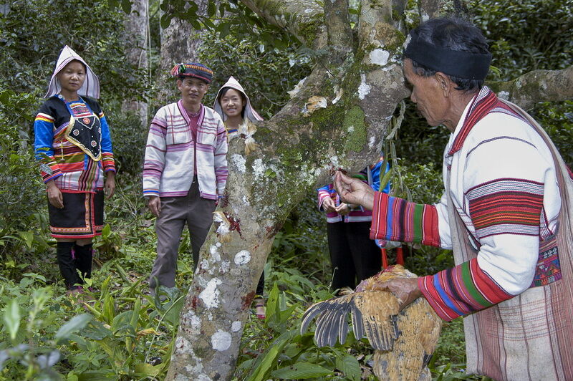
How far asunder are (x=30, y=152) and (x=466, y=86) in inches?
162

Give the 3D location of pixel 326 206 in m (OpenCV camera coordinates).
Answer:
(0.32, 0.13, 4.42)

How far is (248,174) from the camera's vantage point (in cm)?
229

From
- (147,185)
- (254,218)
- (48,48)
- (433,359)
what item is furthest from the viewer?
(48,48)

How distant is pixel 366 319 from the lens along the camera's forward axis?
204 cm

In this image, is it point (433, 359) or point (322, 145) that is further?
point (433, 359)

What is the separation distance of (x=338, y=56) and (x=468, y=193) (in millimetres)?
936

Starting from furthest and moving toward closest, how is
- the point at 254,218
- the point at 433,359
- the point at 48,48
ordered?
the point at 48,48
the point at 433,359
the point at 254,218

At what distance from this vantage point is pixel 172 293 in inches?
133

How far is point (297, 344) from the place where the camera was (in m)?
3.08

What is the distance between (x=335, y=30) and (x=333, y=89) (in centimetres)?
28

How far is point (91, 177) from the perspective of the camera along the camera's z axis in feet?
15.4

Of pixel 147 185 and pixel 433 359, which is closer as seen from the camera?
pixel 433 359

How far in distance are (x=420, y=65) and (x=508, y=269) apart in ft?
2.71

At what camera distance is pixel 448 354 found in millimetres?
4031

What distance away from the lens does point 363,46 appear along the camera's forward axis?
242 centimetres

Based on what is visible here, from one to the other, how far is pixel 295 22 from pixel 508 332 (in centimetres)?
177

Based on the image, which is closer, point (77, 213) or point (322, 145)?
point (322, 145)

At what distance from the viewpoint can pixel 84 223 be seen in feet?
15.3

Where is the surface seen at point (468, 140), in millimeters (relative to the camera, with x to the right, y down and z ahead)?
(652, -181, 1945)

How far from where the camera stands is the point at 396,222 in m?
2.34

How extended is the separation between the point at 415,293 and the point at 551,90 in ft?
3.86

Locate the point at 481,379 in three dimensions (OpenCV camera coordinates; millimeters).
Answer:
(1136, 1098, 3166)
